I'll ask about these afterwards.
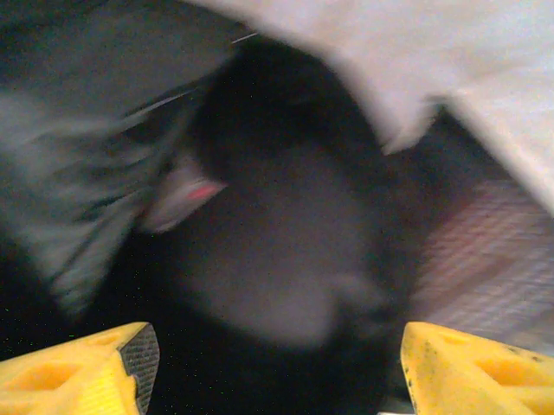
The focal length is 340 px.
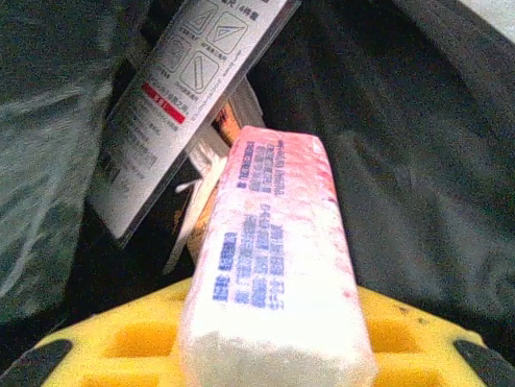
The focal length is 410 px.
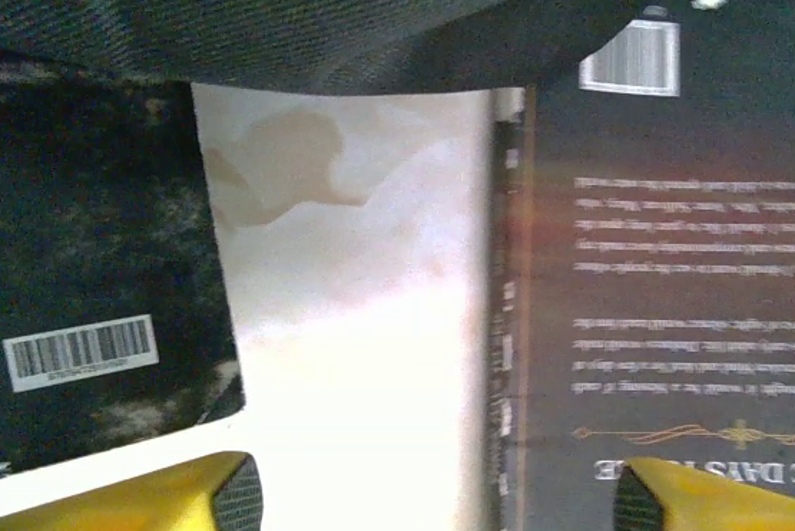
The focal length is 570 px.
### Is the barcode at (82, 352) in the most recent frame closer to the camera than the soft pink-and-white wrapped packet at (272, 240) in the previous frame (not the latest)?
no

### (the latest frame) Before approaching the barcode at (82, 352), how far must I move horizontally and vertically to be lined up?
left by 3 inches; up by 0 inches

